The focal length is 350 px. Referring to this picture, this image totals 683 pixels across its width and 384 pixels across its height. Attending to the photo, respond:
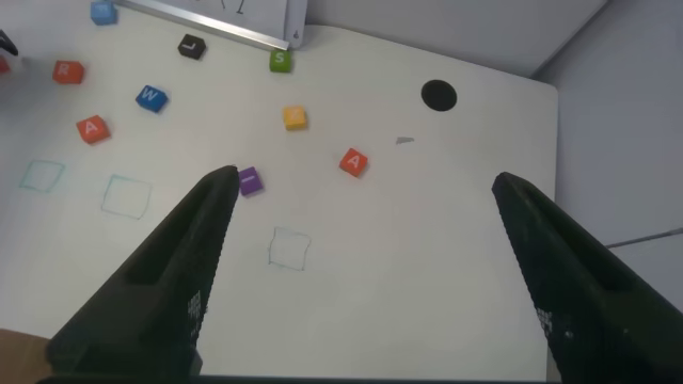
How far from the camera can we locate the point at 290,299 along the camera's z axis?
0.441 m

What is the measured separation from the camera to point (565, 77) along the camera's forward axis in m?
0.569

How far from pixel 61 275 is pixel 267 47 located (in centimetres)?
42.2

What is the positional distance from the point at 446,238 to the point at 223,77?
0.410 meters

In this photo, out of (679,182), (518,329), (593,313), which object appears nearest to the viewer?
(593,313)

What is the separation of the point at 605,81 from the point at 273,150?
47.7cm

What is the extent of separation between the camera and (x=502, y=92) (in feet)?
1.876

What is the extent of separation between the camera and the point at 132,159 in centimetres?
47.7

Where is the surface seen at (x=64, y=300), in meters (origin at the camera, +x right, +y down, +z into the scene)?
(-0.332, 0.127, 0.416)

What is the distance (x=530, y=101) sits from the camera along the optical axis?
1.875 ft

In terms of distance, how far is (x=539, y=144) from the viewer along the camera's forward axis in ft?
1.795

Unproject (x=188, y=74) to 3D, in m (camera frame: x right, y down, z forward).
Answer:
(-0.230, -0.186, 0.526)

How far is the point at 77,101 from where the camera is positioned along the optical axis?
0.496 metres

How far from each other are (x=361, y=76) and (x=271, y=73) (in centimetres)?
14.2

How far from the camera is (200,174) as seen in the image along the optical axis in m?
0.480

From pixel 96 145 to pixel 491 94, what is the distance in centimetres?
60.4

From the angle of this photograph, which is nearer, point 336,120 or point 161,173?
point 161,173

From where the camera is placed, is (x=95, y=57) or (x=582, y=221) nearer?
(x=582, y=221)

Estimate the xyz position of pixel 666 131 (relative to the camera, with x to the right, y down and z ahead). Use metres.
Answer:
(0.360, -0.071, 0.377)

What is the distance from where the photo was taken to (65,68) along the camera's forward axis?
0.492 meters

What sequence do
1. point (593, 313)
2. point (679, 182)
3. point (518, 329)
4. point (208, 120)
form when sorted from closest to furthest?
point (593, 313), point (679, 182), point (518, 329), point (208, 120)

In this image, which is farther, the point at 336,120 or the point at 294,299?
the point at 336,120

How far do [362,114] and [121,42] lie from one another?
15.41 inches
